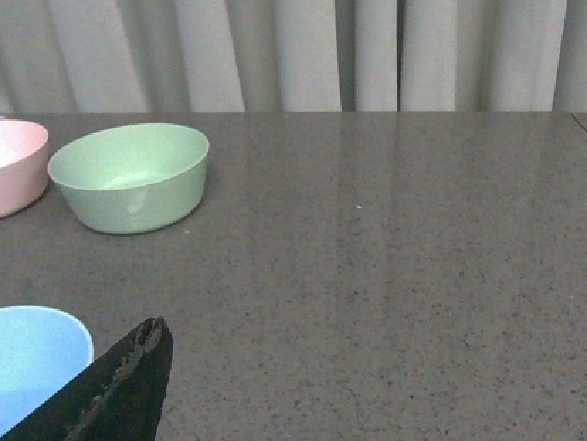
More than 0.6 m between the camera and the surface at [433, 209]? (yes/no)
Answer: No.
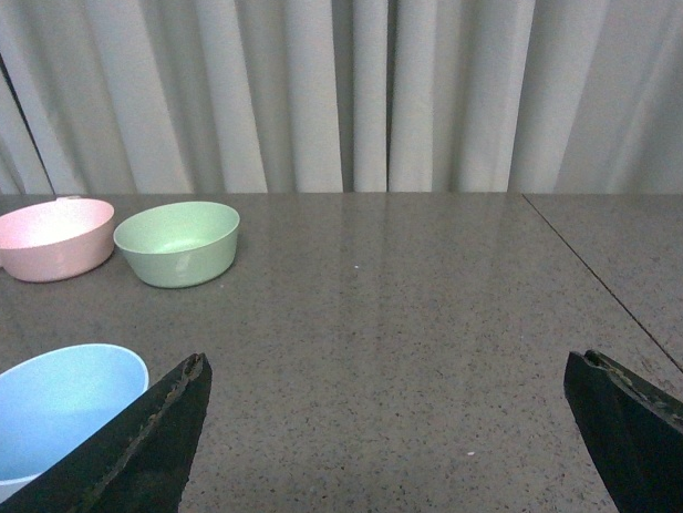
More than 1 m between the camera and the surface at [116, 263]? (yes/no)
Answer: No.
